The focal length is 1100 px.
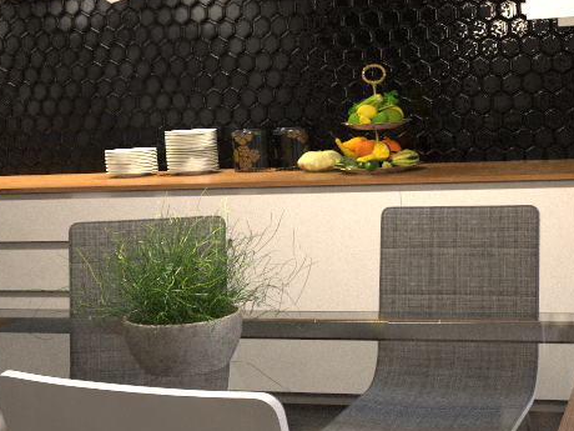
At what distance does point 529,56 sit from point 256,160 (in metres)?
1.22

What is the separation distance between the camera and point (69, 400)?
140 centimetres

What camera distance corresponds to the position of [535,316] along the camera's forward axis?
2.44m

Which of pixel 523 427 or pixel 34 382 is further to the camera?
pixel 523 427

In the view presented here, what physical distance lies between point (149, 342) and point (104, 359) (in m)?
0.25

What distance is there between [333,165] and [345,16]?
663mm

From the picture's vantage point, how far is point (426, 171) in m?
4.24

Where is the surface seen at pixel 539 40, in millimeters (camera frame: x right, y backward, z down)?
(1016, -4376, -704)

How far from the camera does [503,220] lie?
282 cm

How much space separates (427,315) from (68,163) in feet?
9.93

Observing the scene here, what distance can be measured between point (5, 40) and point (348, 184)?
2013 millimetres

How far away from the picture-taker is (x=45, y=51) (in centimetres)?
517

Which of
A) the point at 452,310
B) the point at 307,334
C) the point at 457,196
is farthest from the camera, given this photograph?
the point at 457,196

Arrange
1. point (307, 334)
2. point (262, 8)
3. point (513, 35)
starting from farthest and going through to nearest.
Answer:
point (262, 8), point (513, 35), point (307, 334)

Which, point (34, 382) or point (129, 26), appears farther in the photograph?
point (129, 26)

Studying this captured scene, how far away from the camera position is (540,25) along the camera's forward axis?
4.37 meters

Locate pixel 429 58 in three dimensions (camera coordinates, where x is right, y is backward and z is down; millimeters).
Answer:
(593, -4544, -652)

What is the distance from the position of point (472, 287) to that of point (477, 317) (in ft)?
1.24

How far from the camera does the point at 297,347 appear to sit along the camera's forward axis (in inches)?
91.3

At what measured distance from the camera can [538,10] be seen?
3513 mm

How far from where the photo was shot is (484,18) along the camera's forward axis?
14.6ft

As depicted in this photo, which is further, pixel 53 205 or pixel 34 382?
pixel 53 205

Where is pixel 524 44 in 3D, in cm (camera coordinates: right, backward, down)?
(96, -440, -69)
